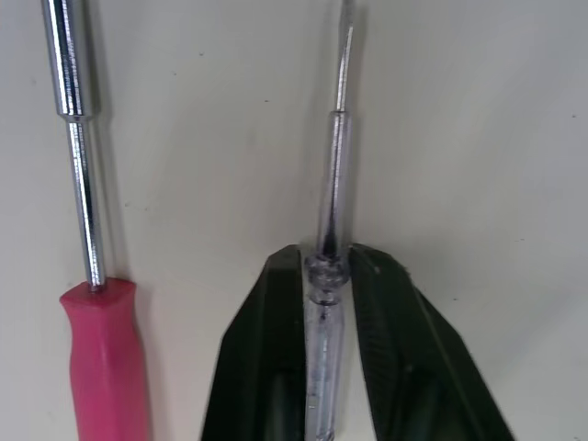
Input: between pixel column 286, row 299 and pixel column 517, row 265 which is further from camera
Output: Pixel column 517, row 265.
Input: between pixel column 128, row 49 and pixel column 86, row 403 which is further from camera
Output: Pixel column 86, row 403.
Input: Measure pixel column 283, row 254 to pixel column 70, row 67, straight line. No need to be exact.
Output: About 3 inches.
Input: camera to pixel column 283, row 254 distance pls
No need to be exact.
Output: About 3 inches.
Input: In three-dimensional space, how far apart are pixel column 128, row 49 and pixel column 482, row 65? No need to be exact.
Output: About 3 inches.
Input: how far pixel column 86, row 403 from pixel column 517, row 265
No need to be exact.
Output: About 5 inches.
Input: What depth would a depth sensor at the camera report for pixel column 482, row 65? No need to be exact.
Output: About 3 inches.
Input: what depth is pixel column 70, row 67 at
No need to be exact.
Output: About 3 inches.
